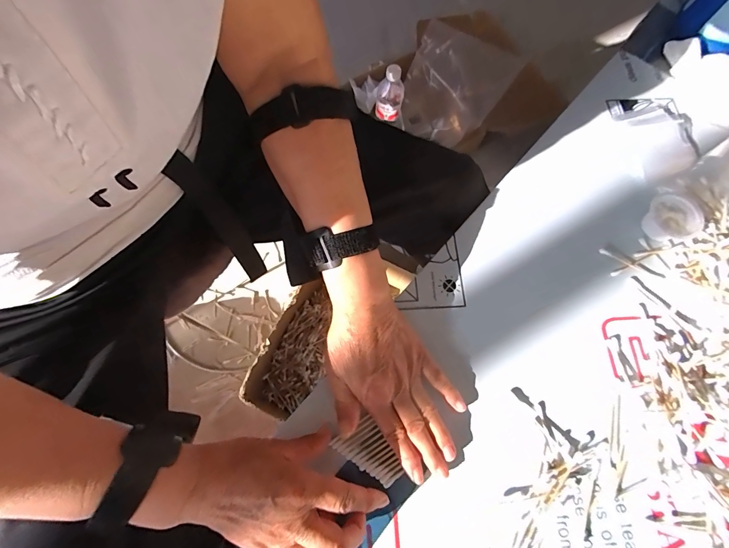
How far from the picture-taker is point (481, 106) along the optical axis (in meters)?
0.916

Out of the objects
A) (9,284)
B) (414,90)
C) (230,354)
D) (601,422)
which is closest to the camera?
(9,284)

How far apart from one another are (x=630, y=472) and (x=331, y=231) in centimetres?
34.1

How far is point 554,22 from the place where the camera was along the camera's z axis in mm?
1408

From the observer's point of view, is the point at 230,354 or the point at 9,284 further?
the point at 230,354

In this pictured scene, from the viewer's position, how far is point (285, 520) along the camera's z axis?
261mm

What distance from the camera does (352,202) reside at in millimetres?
300

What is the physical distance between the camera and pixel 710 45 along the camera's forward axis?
0.482 meters

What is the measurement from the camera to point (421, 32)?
959 millimetres

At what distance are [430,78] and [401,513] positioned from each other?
0.994 meters

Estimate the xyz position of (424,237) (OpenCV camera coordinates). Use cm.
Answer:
(7.8, -4.8, 46.3)

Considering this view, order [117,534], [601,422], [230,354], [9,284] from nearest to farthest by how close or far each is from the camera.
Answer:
[9,284], [117,534], [601,422], [230,354]

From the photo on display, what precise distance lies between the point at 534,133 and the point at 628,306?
603 millimetres

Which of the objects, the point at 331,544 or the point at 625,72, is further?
the point at 625,72

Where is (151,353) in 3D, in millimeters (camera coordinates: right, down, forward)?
(-210, 79, 354)

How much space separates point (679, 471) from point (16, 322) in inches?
22.57

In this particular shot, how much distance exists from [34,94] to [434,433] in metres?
0.338

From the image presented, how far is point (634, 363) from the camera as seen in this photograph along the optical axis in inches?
13.94

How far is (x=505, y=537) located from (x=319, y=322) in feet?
1.623

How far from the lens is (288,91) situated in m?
0.260

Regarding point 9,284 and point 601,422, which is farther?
point 601,422

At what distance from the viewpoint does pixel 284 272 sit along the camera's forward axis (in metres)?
0.844

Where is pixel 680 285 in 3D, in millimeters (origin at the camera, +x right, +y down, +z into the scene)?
(334, 12, 380)
